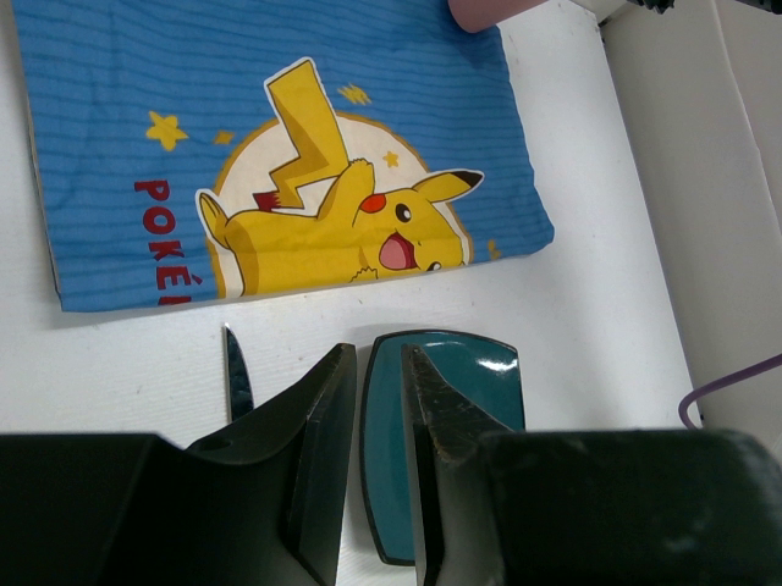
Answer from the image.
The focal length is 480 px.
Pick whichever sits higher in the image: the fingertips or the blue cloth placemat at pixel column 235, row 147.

The blue cloth placemat at pixel column 235, row 147

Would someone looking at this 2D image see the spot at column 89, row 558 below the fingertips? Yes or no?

Yes

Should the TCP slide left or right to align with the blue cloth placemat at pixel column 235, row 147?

Left

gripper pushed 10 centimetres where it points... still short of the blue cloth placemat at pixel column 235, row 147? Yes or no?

Yes

